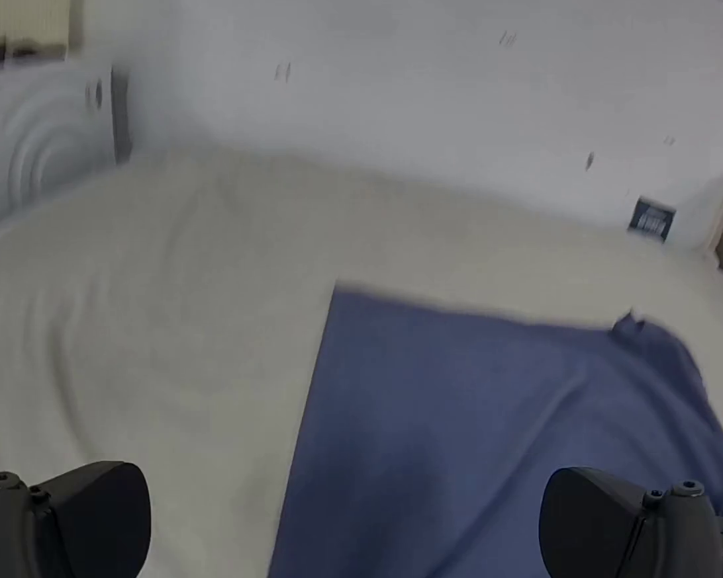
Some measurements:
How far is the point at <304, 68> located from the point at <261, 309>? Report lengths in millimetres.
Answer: About 872 mm.
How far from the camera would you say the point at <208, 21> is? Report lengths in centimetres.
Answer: Estimated at 94.4 cm.
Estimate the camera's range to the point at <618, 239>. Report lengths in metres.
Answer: 0.943 m.
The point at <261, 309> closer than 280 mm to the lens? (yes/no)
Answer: No.
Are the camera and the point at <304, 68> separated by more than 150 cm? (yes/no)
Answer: No.
